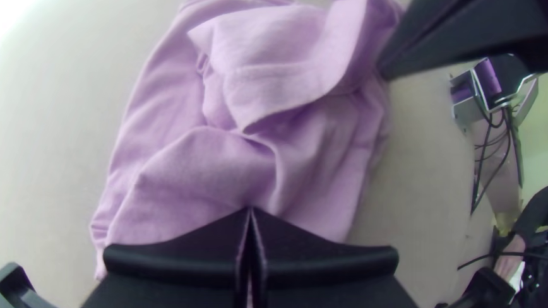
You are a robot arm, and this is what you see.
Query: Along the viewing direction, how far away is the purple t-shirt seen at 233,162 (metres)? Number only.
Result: 0.097
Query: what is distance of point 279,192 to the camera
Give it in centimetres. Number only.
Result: 10.1
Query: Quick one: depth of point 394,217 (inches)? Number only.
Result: 6.9
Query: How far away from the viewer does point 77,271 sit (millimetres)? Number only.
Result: 88
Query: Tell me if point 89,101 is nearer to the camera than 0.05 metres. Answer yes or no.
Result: no
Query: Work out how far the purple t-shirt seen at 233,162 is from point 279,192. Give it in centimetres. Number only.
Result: 2.6
